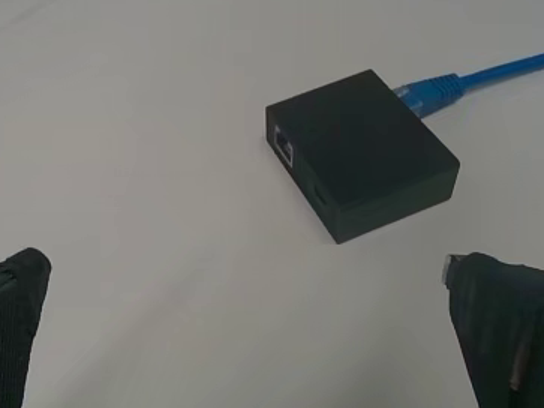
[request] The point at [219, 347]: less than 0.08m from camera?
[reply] no
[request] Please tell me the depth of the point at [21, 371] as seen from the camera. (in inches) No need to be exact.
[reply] 3in
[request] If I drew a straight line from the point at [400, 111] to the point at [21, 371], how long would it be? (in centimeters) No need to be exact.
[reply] 16cm
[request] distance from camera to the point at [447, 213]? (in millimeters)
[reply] 202mm
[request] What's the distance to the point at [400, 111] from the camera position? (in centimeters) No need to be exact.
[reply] 21cm
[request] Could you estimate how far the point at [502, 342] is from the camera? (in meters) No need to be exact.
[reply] 0.08m
